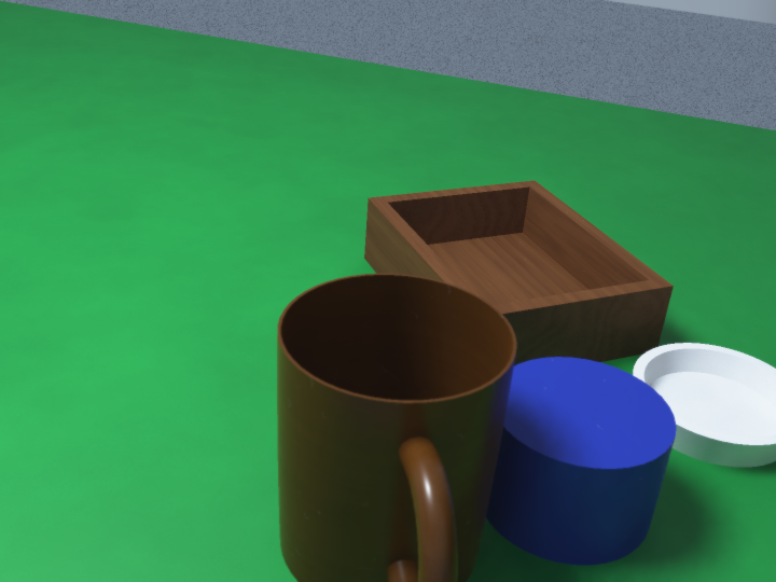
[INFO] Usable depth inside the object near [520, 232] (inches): 1.1 inches
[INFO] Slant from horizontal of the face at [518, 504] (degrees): 90 degrees
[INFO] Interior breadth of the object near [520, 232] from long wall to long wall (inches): 3.3 inches
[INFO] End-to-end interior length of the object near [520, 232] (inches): 4.2 inches
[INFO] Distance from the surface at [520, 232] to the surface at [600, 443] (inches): 9.0 inches
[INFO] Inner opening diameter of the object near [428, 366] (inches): 2.7 inches
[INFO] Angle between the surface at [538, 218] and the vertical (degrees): 0 degrees
